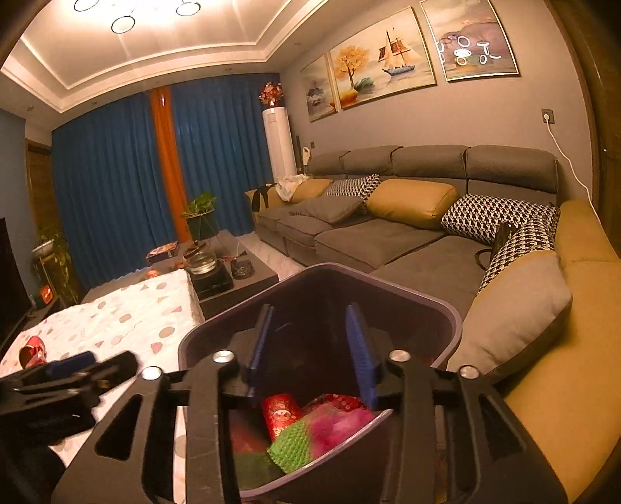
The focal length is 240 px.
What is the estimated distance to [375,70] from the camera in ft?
5.50

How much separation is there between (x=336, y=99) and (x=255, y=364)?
2822mm

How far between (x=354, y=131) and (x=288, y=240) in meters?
1.35

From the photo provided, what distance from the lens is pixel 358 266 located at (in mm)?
1227

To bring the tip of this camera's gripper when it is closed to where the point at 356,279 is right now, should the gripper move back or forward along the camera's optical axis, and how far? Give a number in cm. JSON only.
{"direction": "forward", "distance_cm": 14.9}

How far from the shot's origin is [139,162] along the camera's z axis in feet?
7.85

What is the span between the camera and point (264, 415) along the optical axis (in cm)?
28.4

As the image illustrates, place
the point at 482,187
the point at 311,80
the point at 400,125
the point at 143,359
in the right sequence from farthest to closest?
1. the point at 311,80
2. the point at 400,125
3. the point at 482,187
4. the point at 143,359

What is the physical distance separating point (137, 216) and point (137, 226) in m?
0.13

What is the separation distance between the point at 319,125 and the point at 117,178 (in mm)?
2731

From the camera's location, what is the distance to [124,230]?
97.31 inches

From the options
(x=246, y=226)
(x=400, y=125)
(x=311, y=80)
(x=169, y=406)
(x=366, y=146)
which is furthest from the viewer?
(x=246, y=226)

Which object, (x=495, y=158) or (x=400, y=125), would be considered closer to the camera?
(x=495, y=158)

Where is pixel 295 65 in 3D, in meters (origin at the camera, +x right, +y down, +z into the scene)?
(-0.186, -2.626, 2.593)

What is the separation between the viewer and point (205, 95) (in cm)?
260.0

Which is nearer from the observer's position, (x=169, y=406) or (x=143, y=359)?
(x=169, y=406)

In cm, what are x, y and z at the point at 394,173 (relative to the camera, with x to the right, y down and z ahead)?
(68.1, -64.4, 175.5)

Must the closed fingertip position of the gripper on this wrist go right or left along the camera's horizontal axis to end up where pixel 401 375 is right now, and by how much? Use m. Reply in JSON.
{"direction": "right", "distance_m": 0.031}

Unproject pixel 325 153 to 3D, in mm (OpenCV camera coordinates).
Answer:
(186, -1181, 2661)

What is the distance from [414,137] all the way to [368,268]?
1.29m

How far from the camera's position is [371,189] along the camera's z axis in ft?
5.79

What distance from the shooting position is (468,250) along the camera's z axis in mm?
954

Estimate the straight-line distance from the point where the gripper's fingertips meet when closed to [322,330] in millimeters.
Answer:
231

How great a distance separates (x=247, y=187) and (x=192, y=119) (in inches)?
51.08

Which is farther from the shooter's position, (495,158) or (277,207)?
(277,207)

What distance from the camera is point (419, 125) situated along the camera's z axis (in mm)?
1588

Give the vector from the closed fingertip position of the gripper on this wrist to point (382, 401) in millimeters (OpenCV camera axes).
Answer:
(22, 10, -65)
